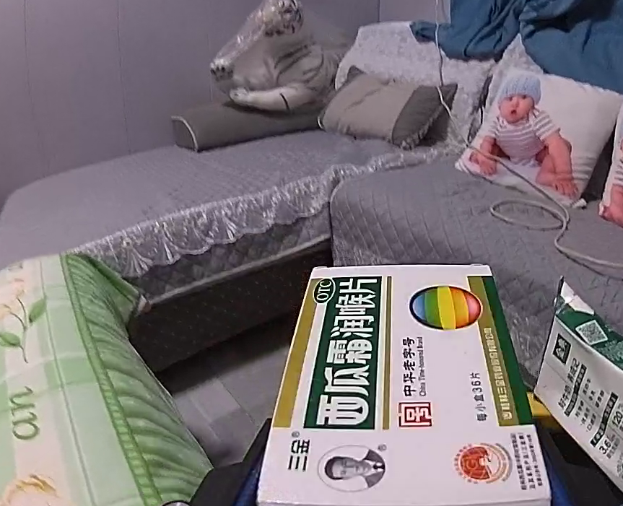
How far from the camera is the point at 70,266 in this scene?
57.1 centimetres

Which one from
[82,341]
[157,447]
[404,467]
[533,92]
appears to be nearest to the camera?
[404,467]

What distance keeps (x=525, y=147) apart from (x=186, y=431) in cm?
106.1

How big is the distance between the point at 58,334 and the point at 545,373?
1.374 feet

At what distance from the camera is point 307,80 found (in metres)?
1.853

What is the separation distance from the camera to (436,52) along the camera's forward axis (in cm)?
157.0

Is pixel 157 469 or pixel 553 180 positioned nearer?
pixel 157 469

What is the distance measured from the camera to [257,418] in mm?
1015

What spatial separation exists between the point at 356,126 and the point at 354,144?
0.125 metres

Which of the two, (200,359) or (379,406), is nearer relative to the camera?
(379,406)

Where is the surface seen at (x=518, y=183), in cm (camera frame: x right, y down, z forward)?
(53.0, -19.4, 106.4)

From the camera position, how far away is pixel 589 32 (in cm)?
111.4

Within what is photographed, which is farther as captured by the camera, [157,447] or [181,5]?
[181,5]

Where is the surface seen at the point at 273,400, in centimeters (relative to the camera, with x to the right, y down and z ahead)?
(-10.2, 36.1, 106.2)

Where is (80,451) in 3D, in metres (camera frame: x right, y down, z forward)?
(-0.165, 0.125, 0.252)

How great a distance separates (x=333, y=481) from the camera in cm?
8.6

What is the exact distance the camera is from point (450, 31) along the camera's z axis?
5.054ft

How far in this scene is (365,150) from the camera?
146.1cm

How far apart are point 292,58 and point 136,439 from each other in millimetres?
1807

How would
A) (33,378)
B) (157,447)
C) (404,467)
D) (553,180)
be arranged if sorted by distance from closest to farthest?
1. (404,467)
2. (157,447)
3. (33,378)
4. (553,180)

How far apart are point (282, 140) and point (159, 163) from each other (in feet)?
1.599

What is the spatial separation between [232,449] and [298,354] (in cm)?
92.4

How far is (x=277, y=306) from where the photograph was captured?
123.8 cm
